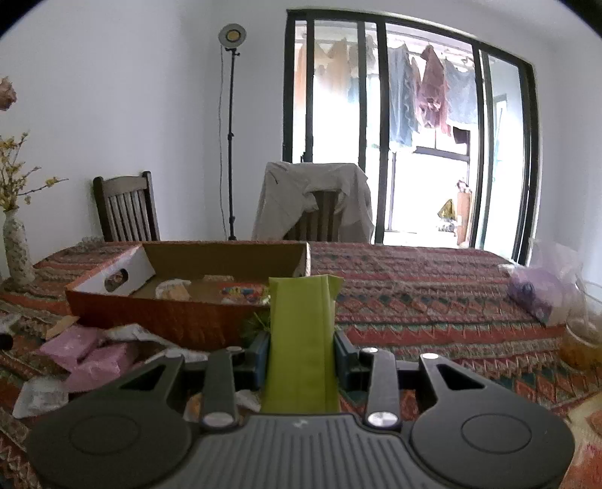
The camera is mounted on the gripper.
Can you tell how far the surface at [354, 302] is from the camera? 43.2 centimetres.
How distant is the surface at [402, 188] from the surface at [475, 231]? 147.7 centimetres.
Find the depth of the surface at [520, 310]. 38.3 centimetres.
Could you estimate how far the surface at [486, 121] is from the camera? 176.1 centimetres.
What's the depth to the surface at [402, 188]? 340.0 centimetres.
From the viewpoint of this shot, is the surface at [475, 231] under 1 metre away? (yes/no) No.
